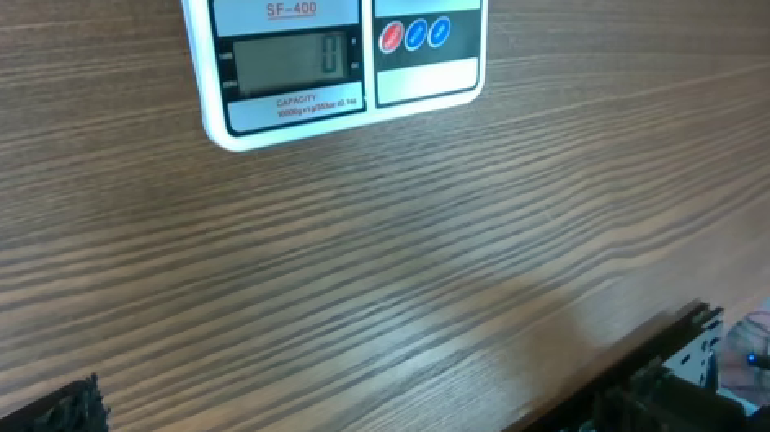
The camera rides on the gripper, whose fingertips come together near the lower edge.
In the gripper frame, what is the left/right and up/down move toward the scale at pixel column 335, row 15? Left: 0.5 inches, up: 2.1 inches
how far ahead of the gripper tips is the scale at pixel column 335, row 15 along its axis Approximately 6.5 inches
